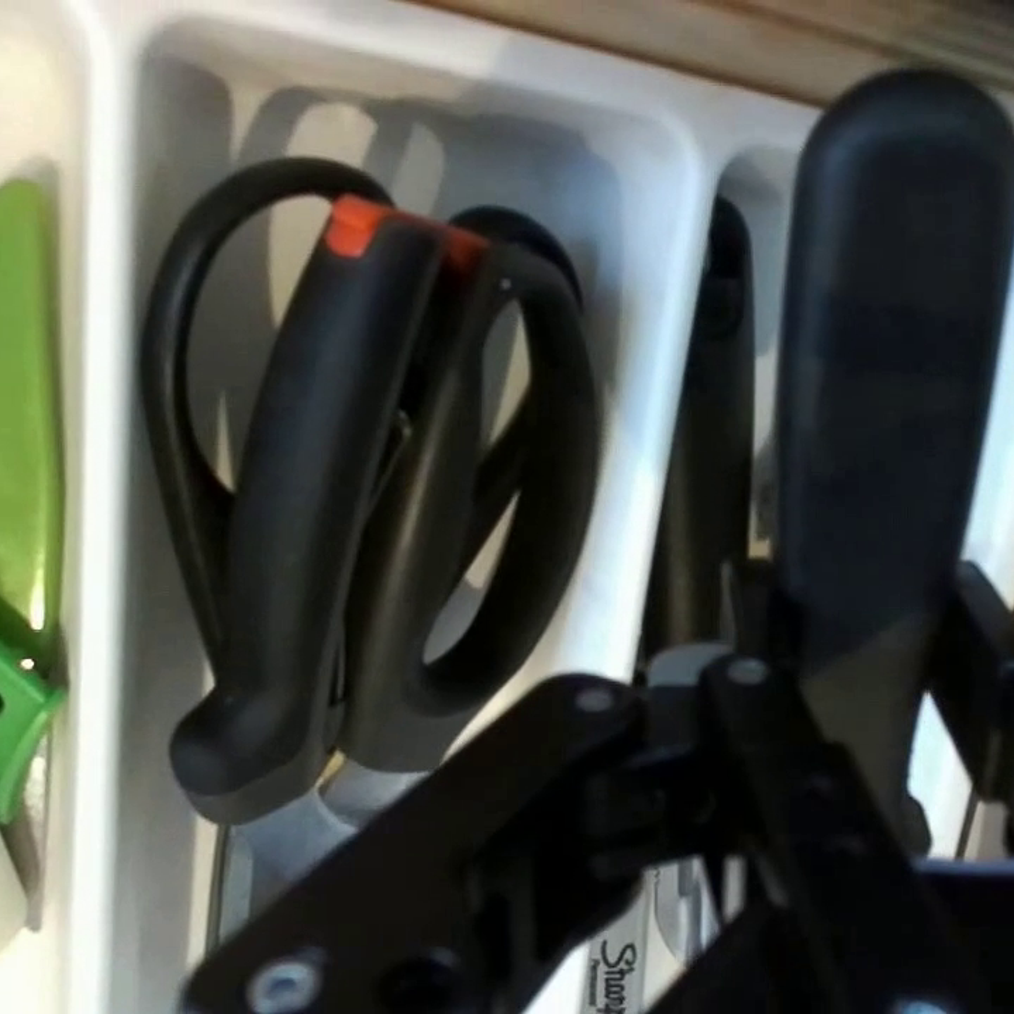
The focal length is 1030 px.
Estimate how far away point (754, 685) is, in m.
0.122
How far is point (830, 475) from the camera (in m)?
0.150
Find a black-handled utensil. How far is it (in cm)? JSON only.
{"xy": [324, 554], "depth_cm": 16.5}
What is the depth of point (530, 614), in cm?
21.7
